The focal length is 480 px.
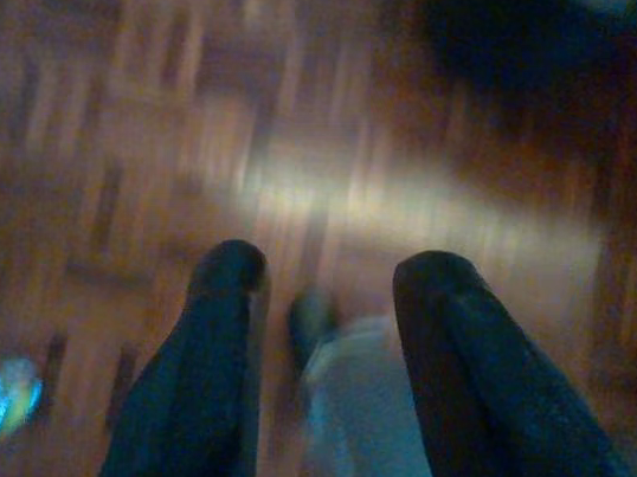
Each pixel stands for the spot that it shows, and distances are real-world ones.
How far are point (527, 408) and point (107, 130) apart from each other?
2.343 feet

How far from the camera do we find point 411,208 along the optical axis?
693mm

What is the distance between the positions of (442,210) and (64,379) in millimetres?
562

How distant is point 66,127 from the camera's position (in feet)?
2.191

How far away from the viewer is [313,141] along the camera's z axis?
2.285 ft

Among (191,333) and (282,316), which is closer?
(191,333)

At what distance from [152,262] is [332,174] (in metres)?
0.279

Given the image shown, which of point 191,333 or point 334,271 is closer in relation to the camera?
point 191,333

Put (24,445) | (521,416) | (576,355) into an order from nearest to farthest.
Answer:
(521,416), (24,445), (576,355)

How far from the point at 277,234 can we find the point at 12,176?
1.249ft

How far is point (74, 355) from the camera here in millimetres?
609

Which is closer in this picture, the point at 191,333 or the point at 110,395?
the point at 191,333

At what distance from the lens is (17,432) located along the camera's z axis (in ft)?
1.910

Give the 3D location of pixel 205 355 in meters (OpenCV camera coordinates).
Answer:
(-0.015, 0.016, 0.063)

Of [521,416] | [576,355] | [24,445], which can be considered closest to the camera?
[521,416]

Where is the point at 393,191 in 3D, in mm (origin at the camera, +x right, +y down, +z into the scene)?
(108, -67, 694)

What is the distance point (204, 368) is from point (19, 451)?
67.6cm

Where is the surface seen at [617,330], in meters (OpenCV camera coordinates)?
(0.424, 0.132, 0.690)

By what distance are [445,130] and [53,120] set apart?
1.870 feet

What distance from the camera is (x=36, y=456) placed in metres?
0.576

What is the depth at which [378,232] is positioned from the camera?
68.2cm

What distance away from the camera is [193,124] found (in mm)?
685

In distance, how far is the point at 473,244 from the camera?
0.693 metres
